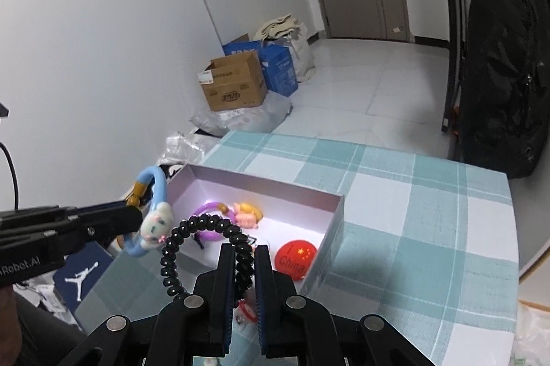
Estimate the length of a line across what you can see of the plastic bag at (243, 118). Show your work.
True size ~ 46.0 cm
Opposite edges: (200, 129), (291, 106)
Apparent size = sqrt((291 - 200)**2 + (129 - 106)**2) = 94 px
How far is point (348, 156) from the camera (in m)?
0.310
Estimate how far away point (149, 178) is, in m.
0.153
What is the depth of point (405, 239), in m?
0.204
